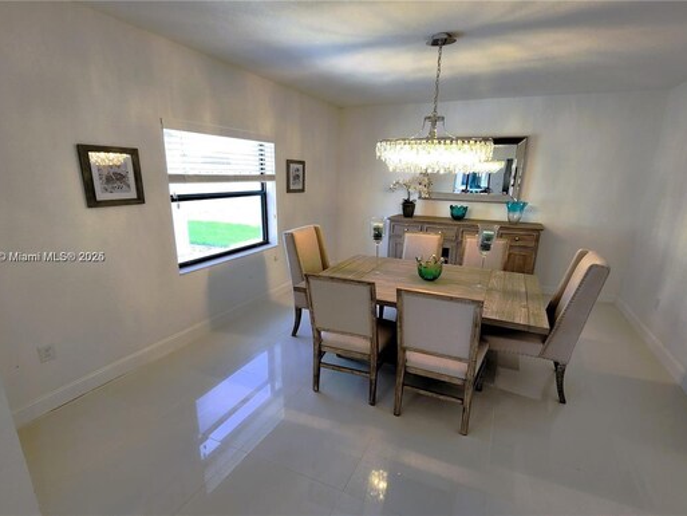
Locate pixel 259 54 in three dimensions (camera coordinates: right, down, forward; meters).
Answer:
(-0.65, -1.59, 2.63)

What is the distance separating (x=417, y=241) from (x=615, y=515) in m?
2.33

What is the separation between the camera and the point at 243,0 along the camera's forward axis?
1781mm

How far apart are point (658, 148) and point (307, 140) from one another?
3836 mm

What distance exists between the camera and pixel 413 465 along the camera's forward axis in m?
1.69

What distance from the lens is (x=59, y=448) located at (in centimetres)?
183

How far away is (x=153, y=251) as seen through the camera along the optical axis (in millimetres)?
2576

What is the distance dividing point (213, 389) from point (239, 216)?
71.8 inches

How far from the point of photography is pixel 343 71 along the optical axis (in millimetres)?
2992

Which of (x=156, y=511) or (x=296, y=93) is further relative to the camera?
(x=296, y=93)

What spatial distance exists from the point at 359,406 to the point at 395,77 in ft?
9.35

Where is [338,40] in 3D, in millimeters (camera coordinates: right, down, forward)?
(-27, -1481, 2261)

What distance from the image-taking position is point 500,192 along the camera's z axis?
400 centimetres

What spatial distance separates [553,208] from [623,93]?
132 cm

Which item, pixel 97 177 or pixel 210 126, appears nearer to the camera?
pixel 97 177

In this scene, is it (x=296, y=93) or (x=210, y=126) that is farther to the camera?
(x=296, y=93)

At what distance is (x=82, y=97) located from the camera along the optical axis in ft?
6.65

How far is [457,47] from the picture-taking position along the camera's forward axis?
2.30m

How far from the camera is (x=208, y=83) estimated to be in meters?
2.77

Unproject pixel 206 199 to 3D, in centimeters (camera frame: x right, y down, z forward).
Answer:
(-124, -54, 311)

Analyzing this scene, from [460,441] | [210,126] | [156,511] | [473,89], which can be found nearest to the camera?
[156,511]

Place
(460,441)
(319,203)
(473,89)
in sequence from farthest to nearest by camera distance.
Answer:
(319,203) → (473,89) → (460,441)

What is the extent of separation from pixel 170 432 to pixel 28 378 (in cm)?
88
